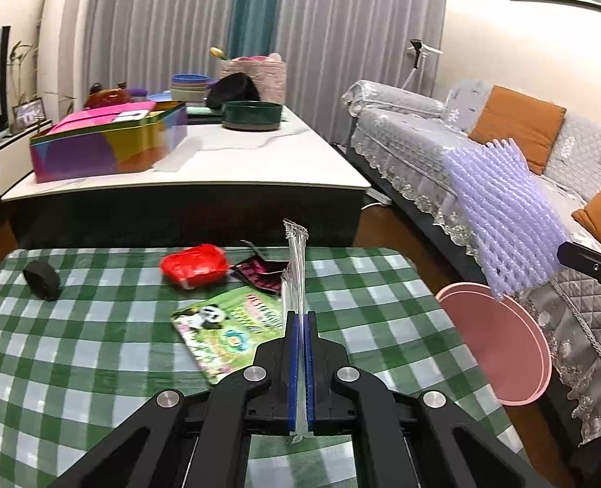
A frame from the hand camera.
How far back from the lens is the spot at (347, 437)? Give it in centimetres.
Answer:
18.4 cm
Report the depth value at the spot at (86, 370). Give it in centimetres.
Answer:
18.6 cm
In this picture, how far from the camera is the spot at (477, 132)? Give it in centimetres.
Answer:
119.7 cm
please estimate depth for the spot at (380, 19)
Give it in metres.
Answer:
1.600 m
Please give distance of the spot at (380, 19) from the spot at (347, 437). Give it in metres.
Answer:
2.478 m
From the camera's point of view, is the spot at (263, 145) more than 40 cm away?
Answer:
yes
